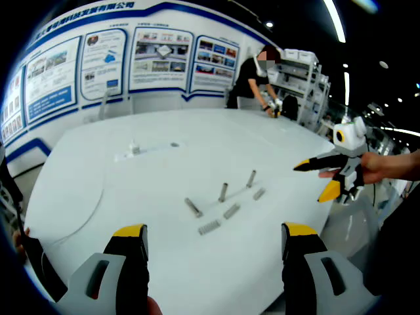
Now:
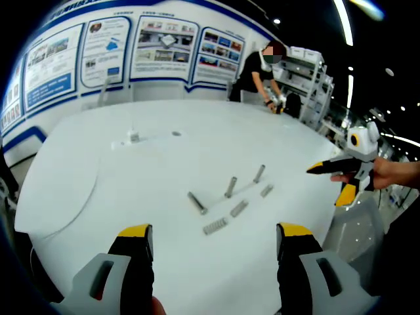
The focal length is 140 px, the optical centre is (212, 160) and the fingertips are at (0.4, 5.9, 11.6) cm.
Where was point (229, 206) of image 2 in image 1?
[222, 209]
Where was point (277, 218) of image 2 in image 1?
[270, 218]
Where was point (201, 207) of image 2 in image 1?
[196, 210]
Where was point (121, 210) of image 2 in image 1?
[124, 217]
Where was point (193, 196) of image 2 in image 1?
[190, 201]
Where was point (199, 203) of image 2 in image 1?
[194, 207]
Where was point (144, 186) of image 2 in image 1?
[145, 195]
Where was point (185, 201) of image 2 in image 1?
[182, 207]
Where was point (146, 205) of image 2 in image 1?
[146, 211]
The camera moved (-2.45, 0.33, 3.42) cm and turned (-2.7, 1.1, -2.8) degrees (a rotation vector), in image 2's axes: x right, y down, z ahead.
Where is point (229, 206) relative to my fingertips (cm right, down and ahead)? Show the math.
Same point in image 1: (222, 209)
Lens distortion: small
Without the rotation = (222, 209) rotated by (2.7, -1.1, 2.8) degrees = (217, 202)
Parallax in x = 217 − 229 = -12 px
Pixels from centre = 217 − 212 = 5 px
Depth = (focal length × move right − pixels from centre × move ahead) ÷ parallax = (140 × (-2.45) − 5 × 3.42) ÷ (-12) = (-343 − 17.1) ÷ (-12) = -360.1 ÷ (-12) = 30.0 cm
Right of the camera ≈ 3.7 cm
Down from the camera ≈ 10.3 cm
From the fingertips = (right, down, depth) − fingertips = (3.7, 10.3, 30.0) − (0.4, 5.9, 11.6) = (3.3, 4.4, 18.4) cm
If I closed now, would that point be between the fingertips? no
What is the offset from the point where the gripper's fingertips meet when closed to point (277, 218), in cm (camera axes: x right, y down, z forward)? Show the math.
Same point in image 1: (270, 218)
Lens distortion: too large to triangulate
Depth by eye ≈ 28.8 cm
Right of the camera ≈ 15.6 cm
Down from the camera ≈ 13.8 cm
From the fingertips = (right, down, depth) − fingertips = (15.6, 13.8, 28.8) − (0.4, 5.9, 11.6) = (15.2, 7.9, 17.2) cm
If I closed now, would that point be between the fingertips? no
